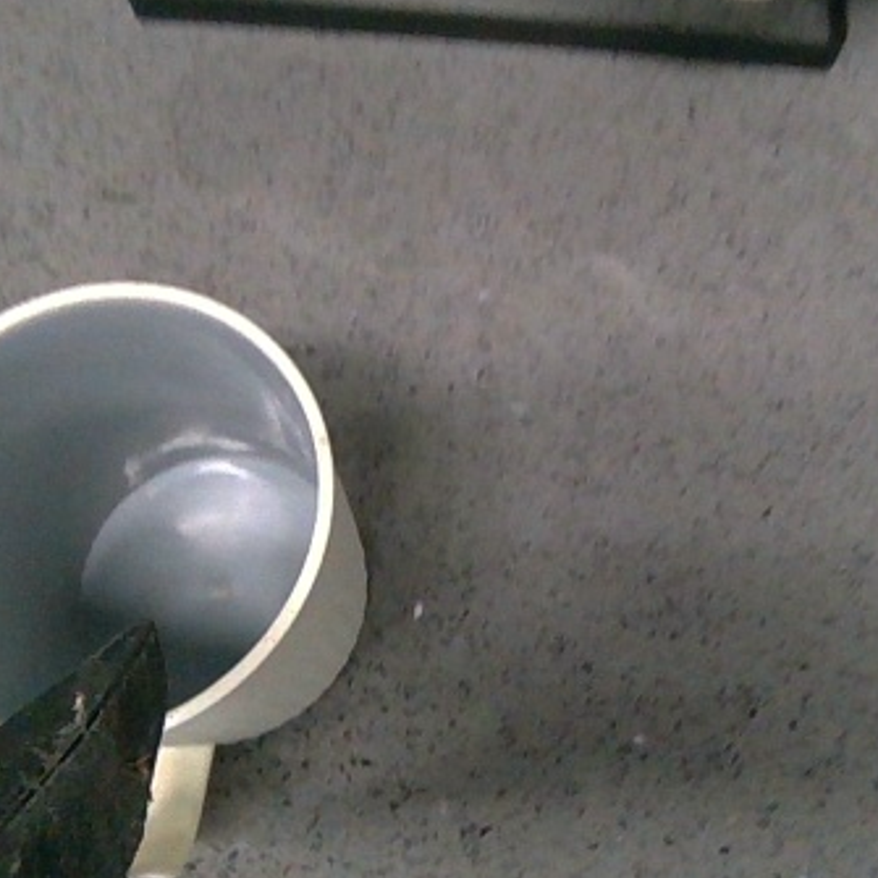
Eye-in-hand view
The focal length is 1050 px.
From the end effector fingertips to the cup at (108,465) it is 18.8 cm.
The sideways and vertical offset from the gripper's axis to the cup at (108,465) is 10.3 cm left and 7.0 cm down.
